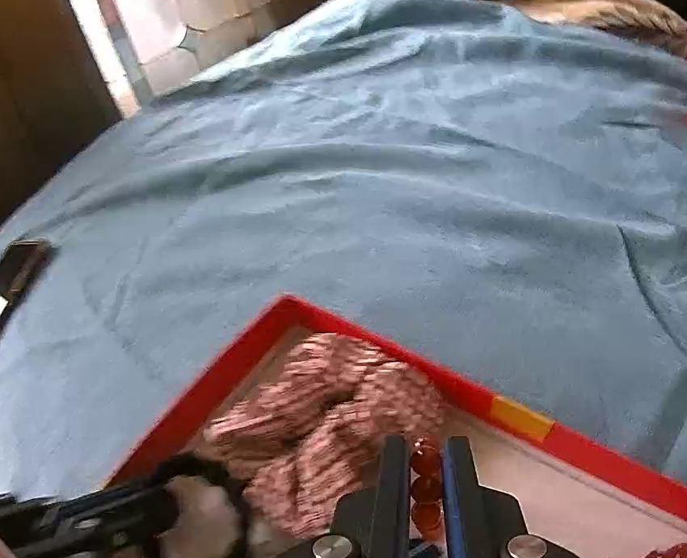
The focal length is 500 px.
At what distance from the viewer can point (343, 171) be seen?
34.3 cm

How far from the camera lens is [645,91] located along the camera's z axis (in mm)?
346

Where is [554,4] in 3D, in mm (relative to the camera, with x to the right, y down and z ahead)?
(223, -317, 461)

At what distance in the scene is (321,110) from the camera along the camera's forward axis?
1.392 ft

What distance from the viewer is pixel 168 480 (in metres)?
0.189

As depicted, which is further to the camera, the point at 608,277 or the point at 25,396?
the point at 25,396

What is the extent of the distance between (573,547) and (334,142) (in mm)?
315

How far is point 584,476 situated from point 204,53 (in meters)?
0.947

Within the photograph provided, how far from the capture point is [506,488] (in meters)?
0.175

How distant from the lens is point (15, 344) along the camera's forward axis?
0.306 meters

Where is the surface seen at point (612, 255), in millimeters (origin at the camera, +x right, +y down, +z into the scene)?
(145, -15, 242)

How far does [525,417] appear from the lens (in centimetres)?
17.4

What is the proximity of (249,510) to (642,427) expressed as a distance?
170 mm

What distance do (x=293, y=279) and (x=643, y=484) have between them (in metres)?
0.206

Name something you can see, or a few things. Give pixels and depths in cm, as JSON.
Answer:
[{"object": "blue-blanketed bed", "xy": [427, 183], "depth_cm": 31.3}]

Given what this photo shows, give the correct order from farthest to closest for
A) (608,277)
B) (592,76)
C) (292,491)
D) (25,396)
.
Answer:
1. (592,76)
2. (25,396)
3. (608,277)
4. (292,491)

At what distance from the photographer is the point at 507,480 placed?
17.7cm

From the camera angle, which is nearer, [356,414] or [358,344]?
[356,414]
